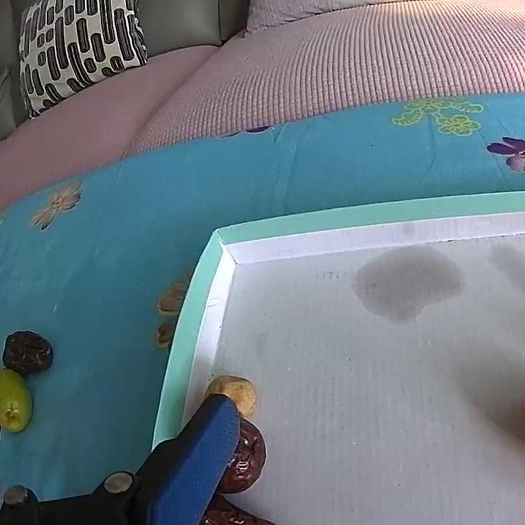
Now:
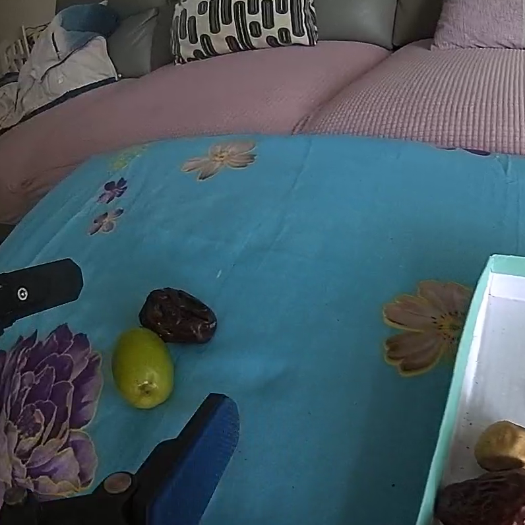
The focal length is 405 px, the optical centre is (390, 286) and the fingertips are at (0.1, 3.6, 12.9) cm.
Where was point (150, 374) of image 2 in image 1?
[10, 403]
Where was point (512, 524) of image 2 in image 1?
[230, 469]
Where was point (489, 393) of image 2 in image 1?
[229, 353]
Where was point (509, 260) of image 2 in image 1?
[235, 229]
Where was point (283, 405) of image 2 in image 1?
[92, 399]
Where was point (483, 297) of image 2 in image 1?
[219, 269]
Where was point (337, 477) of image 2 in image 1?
[126, 448]
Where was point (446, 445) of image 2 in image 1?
[175, 408]
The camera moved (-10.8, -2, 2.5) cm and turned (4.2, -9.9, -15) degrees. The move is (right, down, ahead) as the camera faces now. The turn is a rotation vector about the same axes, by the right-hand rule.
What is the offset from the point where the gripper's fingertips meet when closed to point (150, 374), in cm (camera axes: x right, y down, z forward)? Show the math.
Same point in image 1: (10, 403)
Lens distortion: too large to triangulate
Estimated depth ≈ 18.7 cm
Right of the camera ≈ -13.0 cm
Down from the camera ≈ 4.7 cm
From the fingertips = (right, down, depth) - fingertips = (-13.0, 4.7, 18.7) - (0.1, 3.6, 12.9) = (-13.1, 1.1, 5.8) cm
If I closed now, would that point be between the fingertips? no
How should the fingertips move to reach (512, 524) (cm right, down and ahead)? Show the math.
Same point in image 1: (230, 469)
Lens distortion: too large to triangulate
Estimated depth ≈ 12.4 cm
Right of the camera ≈ 4.4 cm
Down from the camera ≈ 8.6 cm
From the fingertips = (right, down, depth) - fingertips = (4.4, 8.6, 12.4) - (0.1, 3.6, 12.9) = (4.3, 5.0, -0.5) cm
If I closed now, would that point be between the fingertips? no
